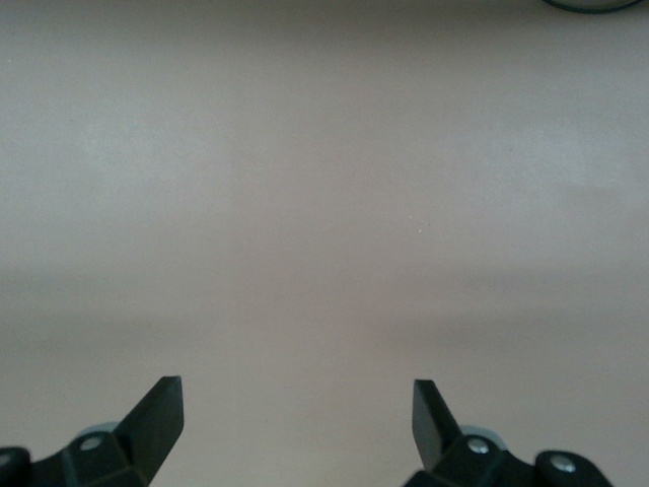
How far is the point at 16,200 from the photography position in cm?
53.8

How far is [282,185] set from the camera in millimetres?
540

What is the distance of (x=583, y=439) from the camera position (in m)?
0.581

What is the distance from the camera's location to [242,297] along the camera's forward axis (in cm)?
55.6

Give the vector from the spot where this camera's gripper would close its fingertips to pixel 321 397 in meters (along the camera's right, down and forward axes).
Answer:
(0.003, 0.162, 0.408)

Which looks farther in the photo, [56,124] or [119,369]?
[119,369]

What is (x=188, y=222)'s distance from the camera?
0.544 m

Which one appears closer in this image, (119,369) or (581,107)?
(581,107)

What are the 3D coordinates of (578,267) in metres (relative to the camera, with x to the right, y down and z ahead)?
(0.358, 0.032, 0.555)

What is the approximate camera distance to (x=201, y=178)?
0.537 meters

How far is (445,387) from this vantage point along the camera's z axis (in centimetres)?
57.0

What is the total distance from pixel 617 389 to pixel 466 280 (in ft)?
0.924

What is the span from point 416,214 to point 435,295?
0.119 m

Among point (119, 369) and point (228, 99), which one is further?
point (119, 369)

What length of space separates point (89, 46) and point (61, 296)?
13.62 inches

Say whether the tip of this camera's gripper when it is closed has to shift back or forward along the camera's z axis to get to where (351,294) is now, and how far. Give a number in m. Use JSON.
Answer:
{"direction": "forward", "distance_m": 0.392}

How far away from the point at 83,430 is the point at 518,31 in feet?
2.737

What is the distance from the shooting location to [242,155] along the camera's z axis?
535 millimetres

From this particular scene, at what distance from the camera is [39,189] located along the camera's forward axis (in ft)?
1.762

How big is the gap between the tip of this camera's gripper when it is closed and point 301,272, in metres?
0.390

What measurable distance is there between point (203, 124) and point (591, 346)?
636 mm

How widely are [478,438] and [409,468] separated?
55.7 cm

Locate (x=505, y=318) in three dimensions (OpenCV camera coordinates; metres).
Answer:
(0.256, 0.105, 0.561)

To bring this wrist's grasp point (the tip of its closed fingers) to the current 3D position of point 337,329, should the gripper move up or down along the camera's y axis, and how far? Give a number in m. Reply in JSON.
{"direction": "down", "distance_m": 0.060}

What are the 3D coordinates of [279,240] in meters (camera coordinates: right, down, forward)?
(-0.066, -0.006, 0.548)
